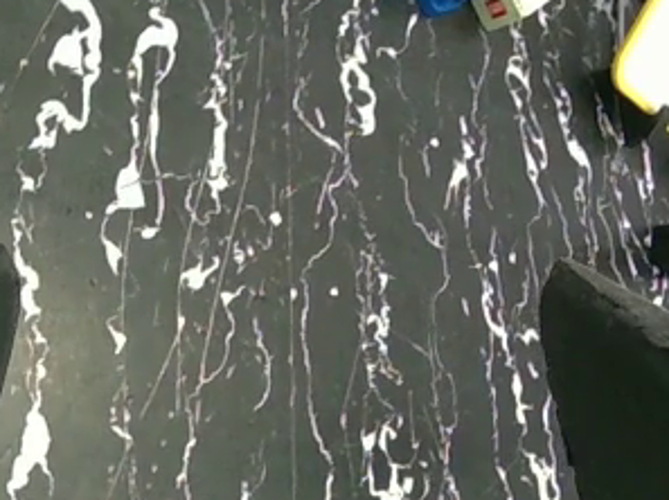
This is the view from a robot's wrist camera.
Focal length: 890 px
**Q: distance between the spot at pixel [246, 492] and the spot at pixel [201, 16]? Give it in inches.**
8.5 in

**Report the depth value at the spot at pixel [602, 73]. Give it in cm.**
67.2 cm

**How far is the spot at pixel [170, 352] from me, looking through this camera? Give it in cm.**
36.9 cm

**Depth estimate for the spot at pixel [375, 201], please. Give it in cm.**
47.2 cm

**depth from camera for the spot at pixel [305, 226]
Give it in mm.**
434 mm

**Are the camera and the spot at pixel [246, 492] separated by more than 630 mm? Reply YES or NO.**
NO

